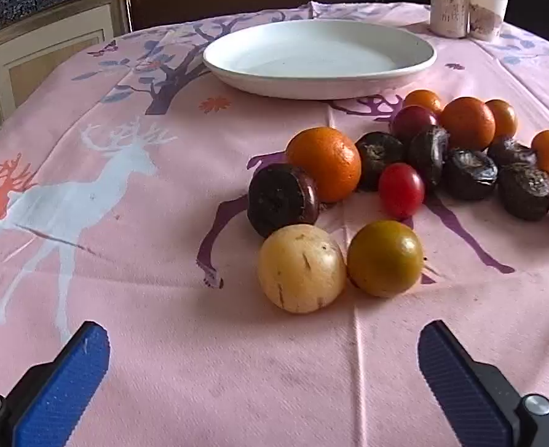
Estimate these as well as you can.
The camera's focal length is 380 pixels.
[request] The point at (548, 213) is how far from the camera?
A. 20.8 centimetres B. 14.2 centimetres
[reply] A
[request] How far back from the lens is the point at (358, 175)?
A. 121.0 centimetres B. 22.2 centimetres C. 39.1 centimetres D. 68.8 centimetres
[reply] B
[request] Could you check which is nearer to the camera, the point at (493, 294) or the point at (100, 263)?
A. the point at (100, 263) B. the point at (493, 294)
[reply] B
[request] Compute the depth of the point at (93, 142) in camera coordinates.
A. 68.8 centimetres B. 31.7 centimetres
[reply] B
